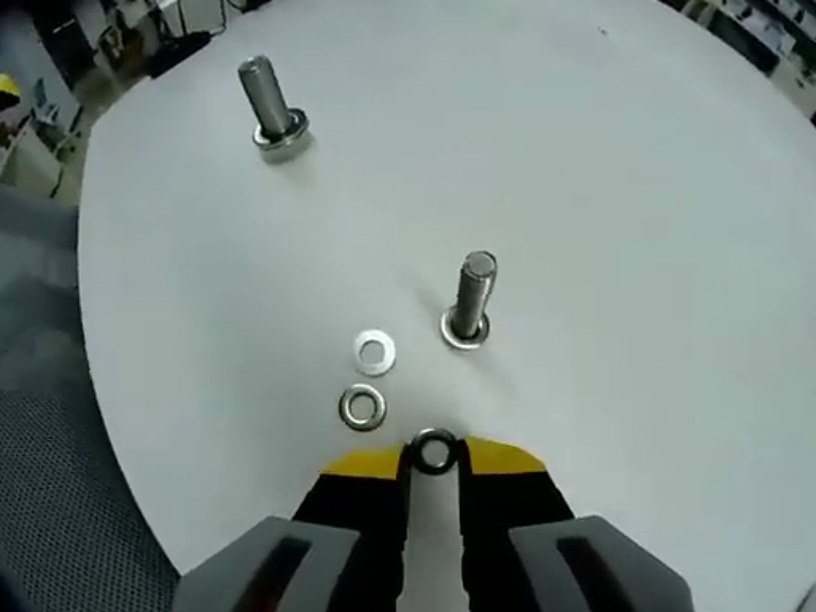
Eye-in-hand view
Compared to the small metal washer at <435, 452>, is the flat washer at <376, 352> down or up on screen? up
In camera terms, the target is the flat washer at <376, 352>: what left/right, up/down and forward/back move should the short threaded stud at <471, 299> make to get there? left: 1.4in; down: 0.9in; forward: 1.5in
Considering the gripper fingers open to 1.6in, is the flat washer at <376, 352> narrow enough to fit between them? yes
